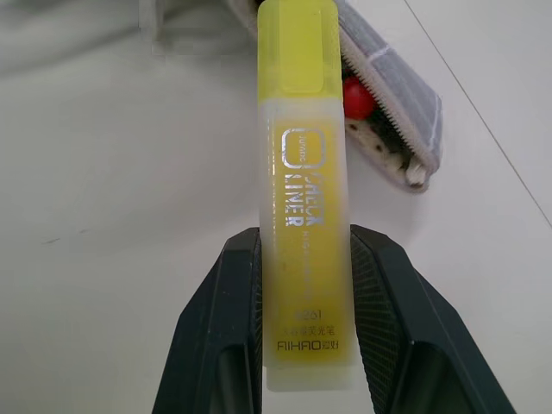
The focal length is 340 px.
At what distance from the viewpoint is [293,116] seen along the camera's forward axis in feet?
0.302

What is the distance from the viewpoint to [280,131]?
9.1 cm

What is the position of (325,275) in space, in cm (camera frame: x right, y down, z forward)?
(1.3, 1.7, 8.4)

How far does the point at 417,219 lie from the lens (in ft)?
0.684

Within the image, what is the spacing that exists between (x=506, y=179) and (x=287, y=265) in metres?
0.250

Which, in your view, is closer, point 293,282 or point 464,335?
point 464,335

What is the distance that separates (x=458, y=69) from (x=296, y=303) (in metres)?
0.287

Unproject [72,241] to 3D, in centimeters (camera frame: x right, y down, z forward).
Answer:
(-8.5, 1.5, 14.5)

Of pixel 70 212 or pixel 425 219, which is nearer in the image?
pixel 70 212

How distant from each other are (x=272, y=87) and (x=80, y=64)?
0.128 meters

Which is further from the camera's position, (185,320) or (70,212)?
(70,212)

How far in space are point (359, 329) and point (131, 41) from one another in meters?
0.183

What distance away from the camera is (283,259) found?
0.084 m

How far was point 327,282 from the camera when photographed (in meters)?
0.084

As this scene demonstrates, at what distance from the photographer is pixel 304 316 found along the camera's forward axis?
8.3cm

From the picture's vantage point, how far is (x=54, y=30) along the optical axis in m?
0.169

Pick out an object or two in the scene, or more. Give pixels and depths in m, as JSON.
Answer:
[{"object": "highlighter", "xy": [301, 190], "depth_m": 0.088}]

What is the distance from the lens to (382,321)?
0.213 ft
